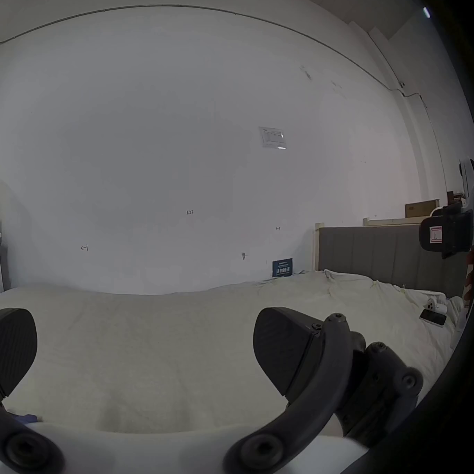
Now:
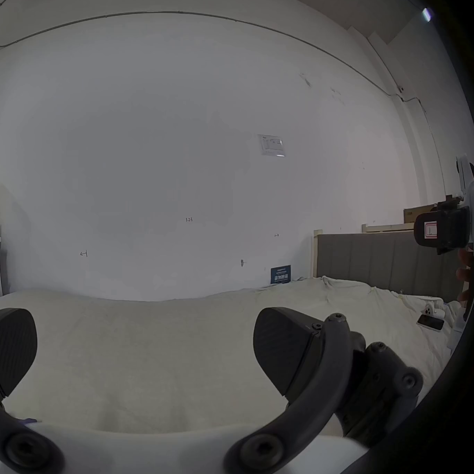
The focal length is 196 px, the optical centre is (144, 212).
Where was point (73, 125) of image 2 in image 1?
[73, 119]
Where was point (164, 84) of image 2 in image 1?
[163, 77]
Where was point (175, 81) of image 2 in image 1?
[174, 73]
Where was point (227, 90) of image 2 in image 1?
[227, 83]
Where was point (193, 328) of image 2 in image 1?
[195, 321]
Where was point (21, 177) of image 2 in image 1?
[20, 172]
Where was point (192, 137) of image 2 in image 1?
[192, 129]
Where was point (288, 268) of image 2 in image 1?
[289, 261]
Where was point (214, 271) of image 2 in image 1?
[215, 265]
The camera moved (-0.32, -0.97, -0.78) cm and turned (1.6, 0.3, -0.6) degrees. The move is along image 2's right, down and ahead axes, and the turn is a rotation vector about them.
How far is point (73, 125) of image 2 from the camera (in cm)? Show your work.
Match in image 1: (73, 119)
Lens distortion: too large to triangulate
Depth ≈ 125.2 cm
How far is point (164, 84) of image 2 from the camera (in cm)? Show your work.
Match in image 1: (163, 77)
Lens distortion: too large to triangulate
Depth ≈ 125.6 cm
